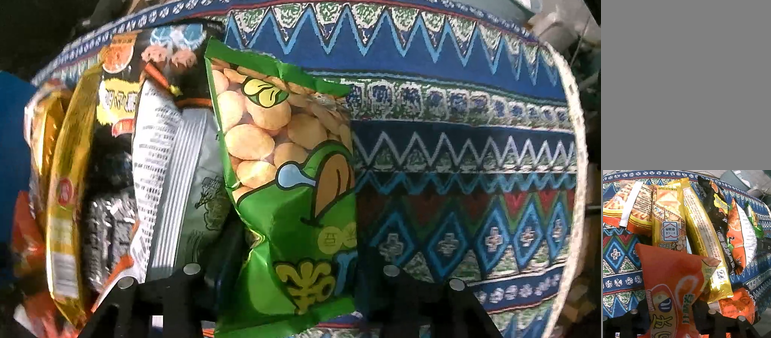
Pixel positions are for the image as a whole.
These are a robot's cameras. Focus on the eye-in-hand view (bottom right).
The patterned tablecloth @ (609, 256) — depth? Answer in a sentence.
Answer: In camera coordinates, the patterned tablecloth @ (609, 256) has a depth of 11.4 cm.
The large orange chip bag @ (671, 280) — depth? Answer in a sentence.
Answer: In camera coordinates, the large orange chip bag @ (671, 280) has a depth of 8.6 cm.
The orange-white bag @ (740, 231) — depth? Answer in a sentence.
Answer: In camera coordinates, the orange-white bag @ (740, 231) has a depth of 17.9 cm.
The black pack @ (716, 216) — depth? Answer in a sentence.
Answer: In camera coordinates, the black pack @ (716, 216) has a depth of 18.5 cm.
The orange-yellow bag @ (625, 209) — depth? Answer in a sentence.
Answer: In camera coordinates, the orange-yellow bag @ (625, 209) has a depth of 10.2 cm.
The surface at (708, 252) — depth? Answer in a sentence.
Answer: In camera coordinates, the surface at (708, 252) has a depth of 12.9 cm.
